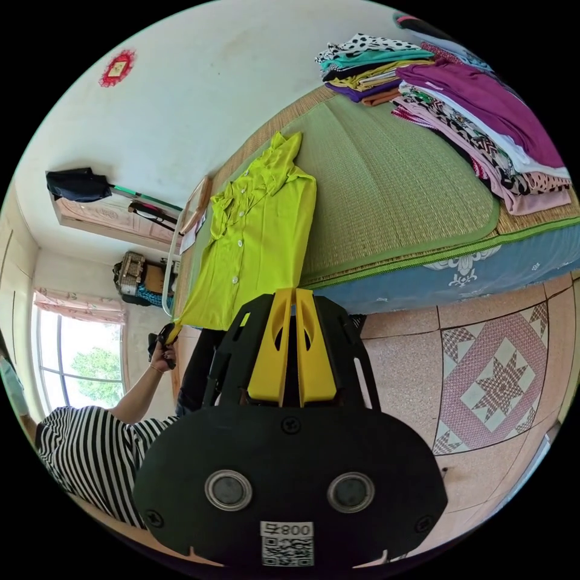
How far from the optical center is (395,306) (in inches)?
15.55

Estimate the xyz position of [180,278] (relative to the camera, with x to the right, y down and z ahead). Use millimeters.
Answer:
(-879, -119, 1151)

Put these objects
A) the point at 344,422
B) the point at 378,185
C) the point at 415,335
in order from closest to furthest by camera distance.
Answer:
1. the point at 344,422
2. the point at 378,185
3. the point at 415,335

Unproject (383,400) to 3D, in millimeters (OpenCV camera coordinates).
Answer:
(492, 579, 745)

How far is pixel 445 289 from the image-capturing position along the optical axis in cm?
26.6

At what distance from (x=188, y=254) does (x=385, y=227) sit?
4.299 ft

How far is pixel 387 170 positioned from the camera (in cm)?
29.1

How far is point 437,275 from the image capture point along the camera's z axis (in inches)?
9.66

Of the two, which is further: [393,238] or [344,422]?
[393,238]

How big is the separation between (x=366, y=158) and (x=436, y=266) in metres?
0.317

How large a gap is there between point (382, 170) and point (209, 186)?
1.297 m

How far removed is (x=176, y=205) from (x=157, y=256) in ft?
4.356

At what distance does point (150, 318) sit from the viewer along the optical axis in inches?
103.47

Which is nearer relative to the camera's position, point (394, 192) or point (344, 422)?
point (344, 422)

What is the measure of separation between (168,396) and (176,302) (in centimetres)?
290.6

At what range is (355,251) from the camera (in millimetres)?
321

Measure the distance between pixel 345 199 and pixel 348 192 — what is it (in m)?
0.021

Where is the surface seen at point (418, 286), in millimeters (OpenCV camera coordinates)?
(248, -16, 281)

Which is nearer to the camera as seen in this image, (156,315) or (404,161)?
(404,161)

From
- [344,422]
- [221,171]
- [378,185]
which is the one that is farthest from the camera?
[221,171]

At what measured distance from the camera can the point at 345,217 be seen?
1.149ft

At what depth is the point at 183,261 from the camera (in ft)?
3.872

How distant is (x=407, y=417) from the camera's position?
2.110ft
